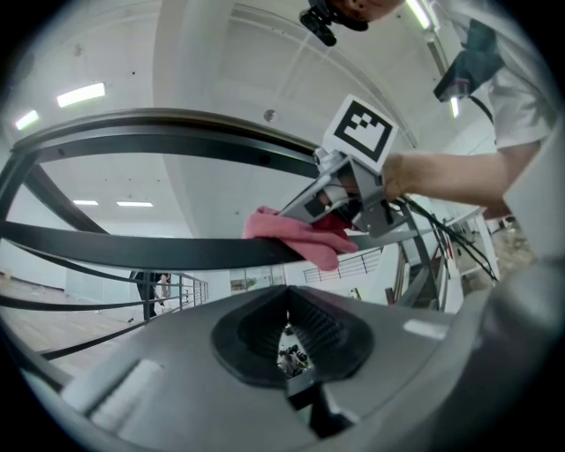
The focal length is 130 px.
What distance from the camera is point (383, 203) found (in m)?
0.132

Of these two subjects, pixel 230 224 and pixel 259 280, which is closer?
pixel 230 224

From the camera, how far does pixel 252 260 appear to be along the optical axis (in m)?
0.137

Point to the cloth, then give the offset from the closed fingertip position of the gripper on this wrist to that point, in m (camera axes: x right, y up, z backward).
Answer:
(290,236), offset (0.002, 0.033, -0.044)

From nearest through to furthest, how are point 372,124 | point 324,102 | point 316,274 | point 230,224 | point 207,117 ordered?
point 372,124, point 207,117, point 324,102, point 230,224, point 316,274

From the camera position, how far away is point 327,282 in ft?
19.860

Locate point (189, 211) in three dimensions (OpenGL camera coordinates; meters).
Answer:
(-1.774, 0.144, -2.243)

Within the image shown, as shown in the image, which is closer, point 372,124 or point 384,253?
point 372,124

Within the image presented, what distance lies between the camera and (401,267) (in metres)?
2.825

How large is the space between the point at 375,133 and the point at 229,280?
7244 mm

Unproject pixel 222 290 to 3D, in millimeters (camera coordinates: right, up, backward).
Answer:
(-2854, -3430, -5654)

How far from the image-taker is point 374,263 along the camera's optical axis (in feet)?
14.067

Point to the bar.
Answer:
[132, 251]

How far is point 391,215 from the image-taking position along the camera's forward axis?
136 mm

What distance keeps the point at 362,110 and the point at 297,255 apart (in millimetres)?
180

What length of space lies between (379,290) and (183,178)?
4.305 metres

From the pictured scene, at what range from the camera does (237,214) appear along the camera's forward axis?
400.9 centimetres

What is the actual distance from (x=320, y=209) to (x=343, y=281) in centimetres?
641.7

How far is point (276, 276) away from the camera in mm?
7338
